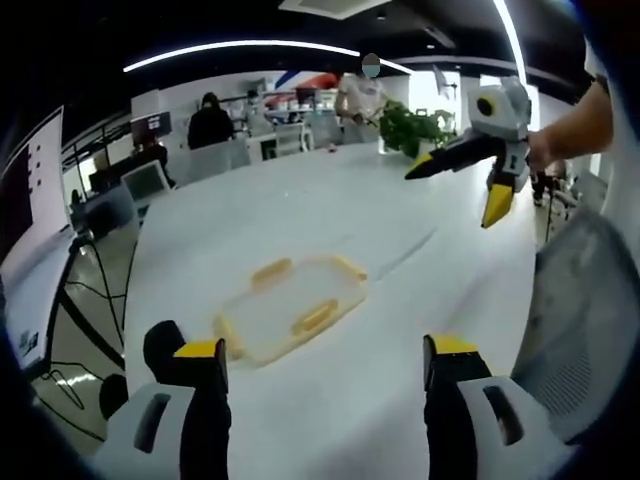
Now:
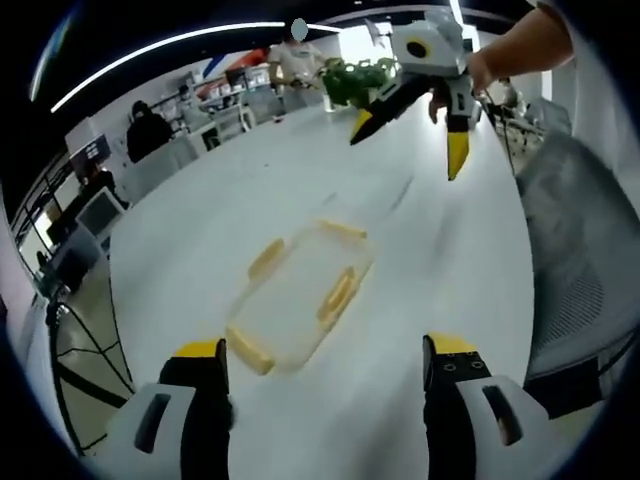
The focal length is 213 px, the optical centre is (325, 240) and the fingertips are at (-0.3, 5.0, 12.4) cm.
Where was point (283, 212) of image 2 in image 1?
[303, 237]
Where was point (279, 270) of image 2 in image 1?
[279, 286]
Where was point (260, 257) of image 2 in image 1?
[266, 268]
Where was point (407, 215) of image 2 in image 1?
[414, 267]
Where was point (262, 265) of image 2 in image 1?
[266, 276]
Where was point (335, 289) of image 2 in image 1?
[312, 313]
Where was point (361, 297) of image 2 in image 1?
[338, 327]
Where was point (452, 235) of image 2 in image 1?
[450, 293]
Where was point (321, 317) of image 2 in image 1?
[294, 332]
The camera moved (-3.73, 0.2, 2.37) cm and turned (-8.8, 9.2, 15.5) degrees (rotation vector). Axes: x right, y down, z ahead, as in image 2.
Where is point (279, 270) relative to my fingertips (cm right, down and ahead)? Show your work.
In image 1: (279, 286)
Lens distortion: small
With the camera's turn undone = (279, 286) rotated by (8.8, -9.2, -15.5) degrees = (254, 270)
Disparity in x = 254 - 279 = -25 px
Pixels from centre = 254 - 325 = -71 px
Depth = (focal length * move right - pixels from centre * move ahead) / disparity = (213 * (-3.73) - (-71) * 2.37) / (-25) = (-794.49 - (-168.27)) / (-25) = -626.22 / (-25) = 25.0 cm
Right of the camera = (x - centre x) * depth / focal length = (279 - 325) * 25.0 / 213 = -5.4 cm
Down from the camera = (y - centre y) * depth / focal length = (270 - 240) * 25.0 / 213 = 3.5 cm
Offset = (right, down, depth) - fingertips = (-5.4, 3.5, 25.0) - (-0.3, 5.0, 12.4) = (-5.1, -1.5, 12.6) cm
Is that point where the fingertips would close? no
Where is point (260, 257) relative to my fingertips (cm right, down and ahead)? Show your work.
In image 1: (266, 268)
Lens distortion: small
With the camera's turn undone = (266, 268) rotated by (8.8, -9.2, -15.5) degrees = (234, 256)
Disparity in x = 234 - 260 = -26 px
Pixels from centre = 234 - 325 = -91 px
Depth = (focal length * move right - pixels from centre * move ahead) / disparity = (213 * (-3.73) - (-91) * 2.37) / (-26) = (-794.49 - (-215.67)) / (-26) = -578.82 / (-26) = 22.3 cm
Right of the camera: about -7.0 cm
Down from the camera: about 1.8 cm
Offset = (right, down, depth) - fingertips = (-7.0, 1.8, 22.3) - (-0.3, 5.0, 12.4) = (-6.7, -3.2, 9.9) cm
Is that point where the fingertips would close? no
